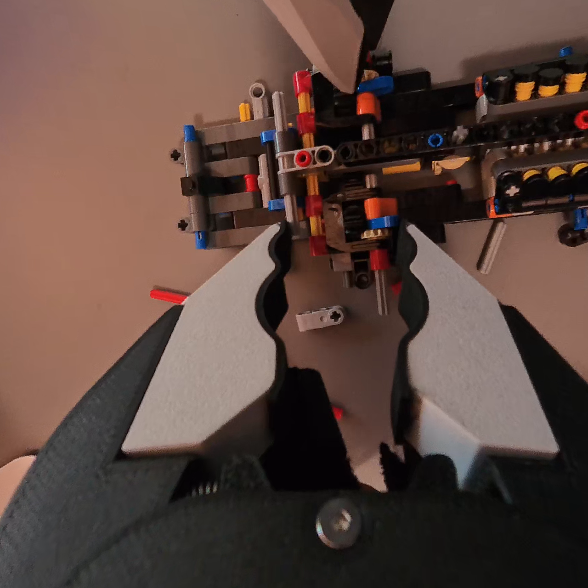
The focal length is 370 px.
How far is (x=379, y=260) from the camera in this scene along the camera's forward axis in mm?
139

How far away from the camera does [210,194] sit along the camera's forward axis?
172 mm

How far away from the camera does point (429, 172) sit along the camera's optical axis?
146mm

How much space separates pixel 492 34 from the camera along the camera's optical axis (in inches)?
5.40

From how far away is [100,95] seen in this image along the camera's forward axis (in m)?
0.195

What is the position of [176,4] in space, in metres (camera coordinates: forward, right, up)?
(0.175, -0.055, 0.140)

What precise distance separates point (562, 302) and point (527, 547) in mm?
136

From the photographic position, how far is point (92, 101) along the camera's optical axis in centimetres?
19.7

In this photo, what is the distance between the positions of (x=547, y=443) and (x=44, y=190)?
0.810ft

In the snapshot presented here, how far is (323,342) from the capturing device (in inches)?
7.18

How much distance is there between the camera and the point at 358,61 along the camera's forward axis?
4.68 inches

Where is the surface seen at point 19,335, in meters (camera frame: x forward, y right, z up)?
(0.235, -0.152, -0.021)

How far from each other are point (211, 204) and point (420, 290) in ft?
0.374

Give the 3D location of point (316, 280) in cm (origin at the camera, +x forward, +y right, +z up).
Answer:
(17.8, 1.2, 0.8)

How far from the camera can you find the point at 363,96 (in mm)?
134
